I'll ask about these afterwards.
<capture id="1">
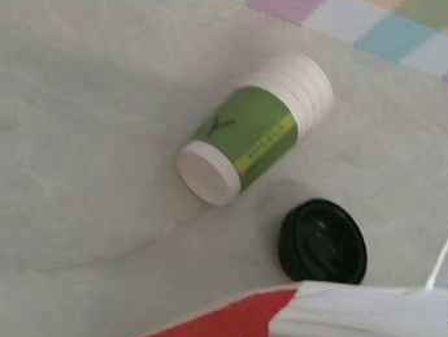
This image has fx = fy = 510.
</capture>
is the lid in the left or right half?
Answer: right
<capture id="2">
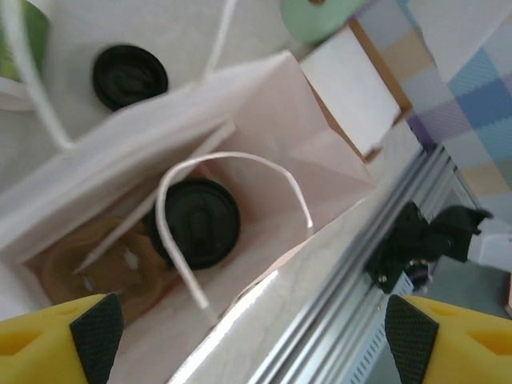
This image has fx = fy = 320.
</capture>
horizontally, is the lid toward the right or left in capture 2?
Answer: left
